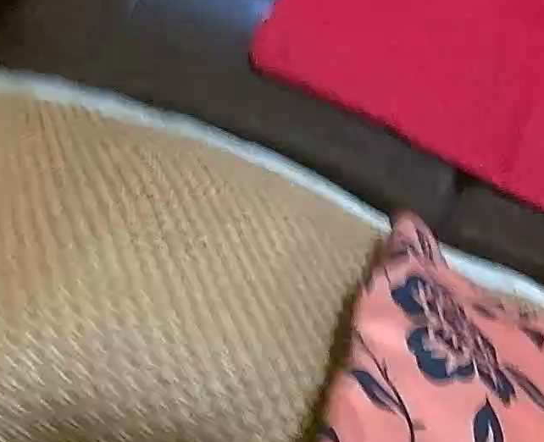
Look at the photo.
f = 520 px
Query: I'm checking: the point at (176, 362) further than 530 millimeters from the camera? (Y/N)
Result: N.
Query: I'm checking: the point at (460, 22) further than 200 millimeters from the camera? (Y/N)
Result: Y.
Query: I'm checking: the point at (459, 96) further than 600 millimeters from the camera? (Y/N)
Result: N.
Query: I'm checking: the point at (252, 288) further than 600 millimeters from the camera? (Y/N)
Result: N.
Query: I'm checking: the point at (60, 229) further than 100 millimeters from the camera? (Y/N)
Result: Y.
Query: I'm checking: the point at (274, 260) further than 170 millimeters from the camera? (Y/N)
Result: Y.
